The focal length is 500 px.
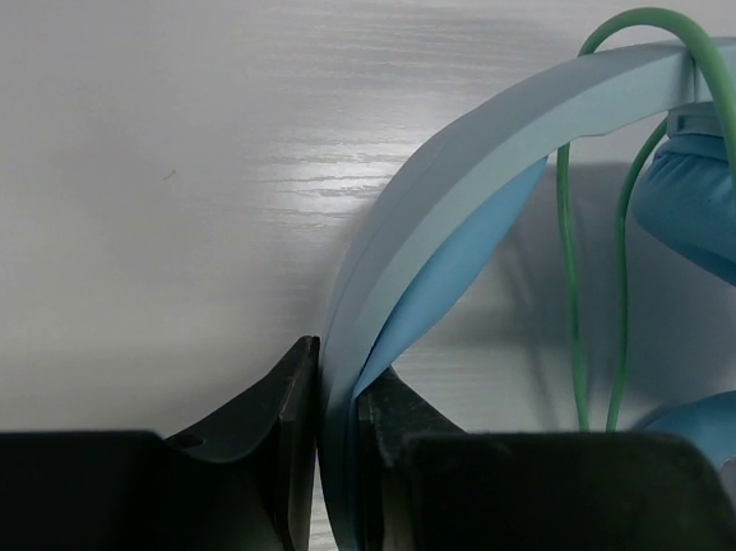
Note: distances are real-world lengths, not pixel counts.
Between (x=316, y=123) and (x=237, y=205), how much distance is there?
39 millimetres

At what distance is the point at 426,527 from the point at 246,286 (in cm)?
14.1

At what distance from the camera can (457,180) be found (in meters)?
0.10

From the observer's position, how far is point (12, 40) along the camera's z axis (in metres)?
0.15

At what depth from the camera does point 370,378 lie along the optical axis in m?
0.10

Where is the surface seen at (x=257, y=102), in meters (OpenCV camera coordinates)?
(-0.037, -0.058, 0.167)

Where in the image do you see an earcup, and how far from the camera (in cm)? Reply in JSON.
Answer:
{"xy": [698, 209], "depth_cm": 12.5}

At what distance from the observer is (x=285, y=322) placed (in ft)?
0.55

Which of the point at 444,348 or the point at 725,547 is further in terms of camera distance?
the point at 444,348

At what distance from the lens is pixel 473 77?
185 mm

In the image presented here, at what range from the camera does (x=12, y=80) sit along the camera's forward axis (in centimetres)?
15.1

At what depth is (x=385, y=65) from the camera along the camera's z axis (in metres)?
0.18

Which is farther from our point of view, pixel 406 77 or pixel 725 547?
pixel 406 77

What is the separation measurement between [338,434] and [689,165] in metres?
0.11

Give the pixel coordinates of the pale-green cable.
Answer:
[573, 300]

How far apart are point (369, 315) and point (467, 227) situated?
2.7 cm

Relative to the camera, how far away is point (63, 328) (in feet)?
0.50

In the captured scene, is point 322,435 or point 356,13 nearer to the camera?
point 322,435

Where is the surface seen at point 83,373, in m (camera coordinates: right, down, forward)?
(-0.089, 0.031, 0.152)
